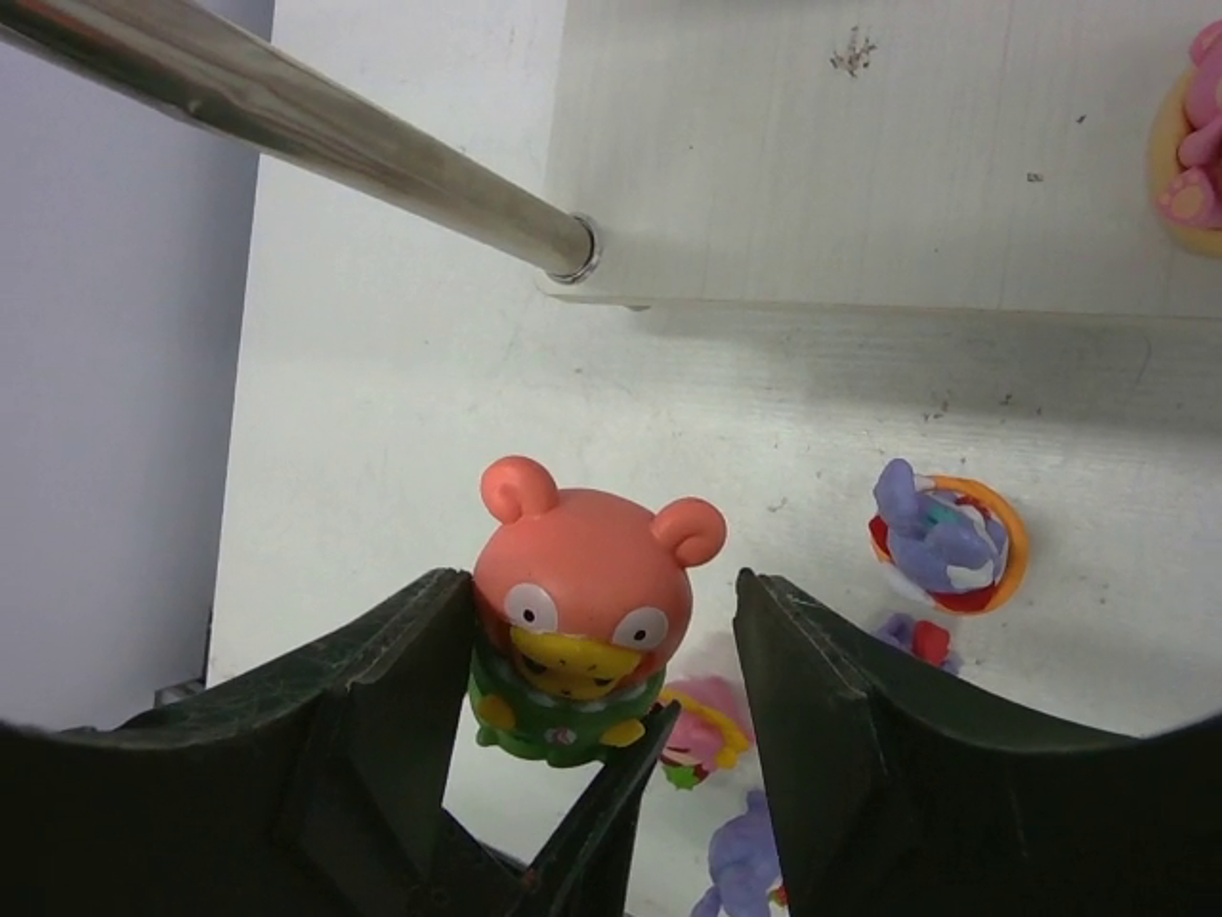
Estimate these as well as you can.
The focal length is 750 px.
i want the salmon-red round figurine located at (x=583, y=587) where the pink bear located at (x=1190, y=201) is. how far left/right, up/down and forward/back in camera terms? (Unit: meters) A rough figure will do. 0.16 to the right, 0.09 up and 0.07 forward
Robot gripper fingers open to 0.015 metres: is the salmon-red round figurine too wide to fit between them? Yes.
